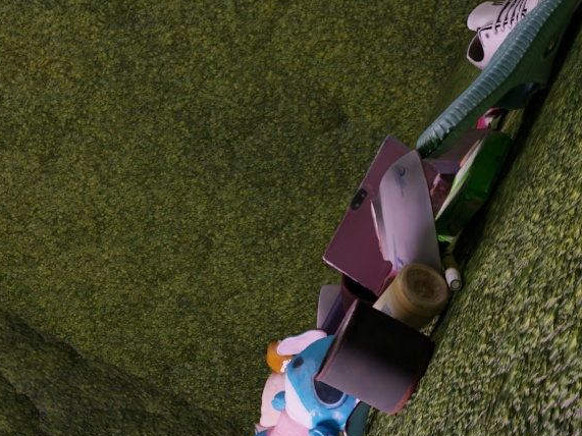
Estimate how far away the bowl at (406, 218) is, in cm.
96.4
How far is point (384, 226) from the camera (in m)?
1.10
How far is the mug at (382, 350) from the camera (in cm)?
88.0
